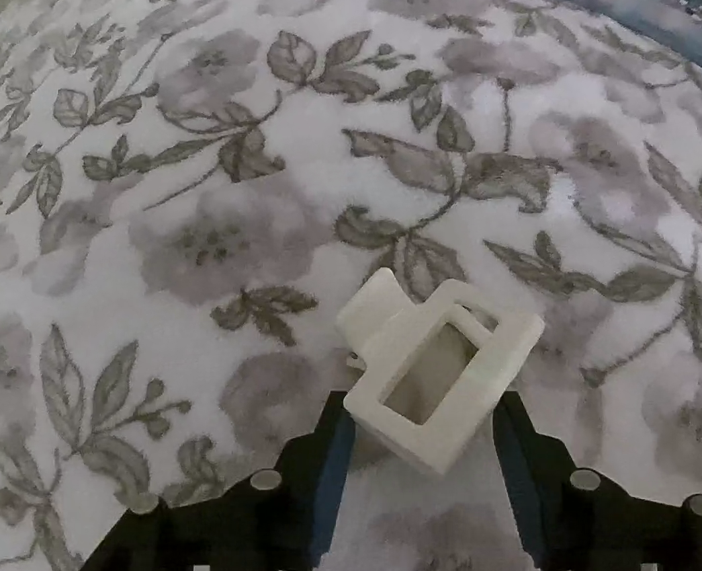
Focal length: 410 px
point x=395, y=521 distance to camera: 0.118 m.
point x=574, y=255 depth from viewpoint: 0.145 m.
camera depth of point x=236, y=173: 0.165 m.
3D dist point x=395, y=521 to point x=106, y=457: 0.111 m.
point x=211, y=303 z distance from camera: 0.148 m.
